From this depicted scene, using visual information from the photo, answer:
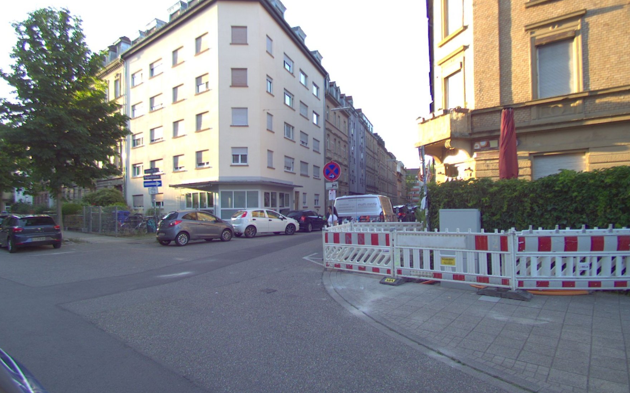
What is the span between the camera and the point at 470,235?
21.0 feet

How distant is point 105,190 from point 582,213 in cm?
3505

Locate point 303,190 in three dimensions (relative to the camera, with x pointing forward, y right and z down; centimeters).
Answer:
(3372, -111, -55)

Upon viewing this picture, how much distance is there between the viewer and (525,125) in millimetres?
12986

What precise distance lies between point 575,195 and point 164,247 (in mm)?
13950

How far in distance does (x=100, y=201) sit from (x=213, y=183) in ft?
44.1

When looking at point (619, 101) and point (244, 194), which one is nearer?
point (619, 101)

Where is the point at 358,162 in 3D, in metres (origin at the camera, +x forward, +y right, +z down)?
(58.95, 7.19, -5.46)

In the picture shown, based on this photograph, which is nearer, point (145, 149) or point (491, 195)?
point (491, 195)

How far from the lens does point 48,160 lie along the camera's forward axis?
15567 mm

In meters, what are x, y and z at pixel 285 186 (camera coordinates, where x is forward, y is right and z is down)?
(27.91, -2.38, -0.75)

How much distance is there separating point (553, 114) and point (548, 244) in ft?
28.9

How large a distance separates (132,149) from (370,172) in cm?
4614

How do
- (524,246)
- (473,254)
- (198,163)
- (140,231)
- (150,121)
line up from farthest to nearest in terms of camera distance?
(150,121) > (198,163) > (140,231) > (473,254) > (524,246)

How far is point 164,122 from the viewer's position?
29.9m

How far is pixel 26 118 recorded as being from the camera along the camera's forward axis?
15874 mm

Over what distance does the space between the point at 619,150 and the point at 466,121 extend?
4752mm

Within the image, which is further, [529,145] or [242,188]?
[242,188]

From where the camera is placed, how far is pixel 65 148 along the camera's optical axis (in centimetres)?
1507

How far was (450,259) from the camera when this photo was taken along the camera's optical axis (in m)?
6.63

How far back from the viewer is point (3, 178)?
24.2m

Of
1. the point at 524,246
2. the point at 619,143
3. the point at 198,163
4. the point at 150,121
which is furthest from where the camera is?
the point at 150,121

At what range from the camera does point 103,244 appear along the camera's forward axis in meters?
16.6
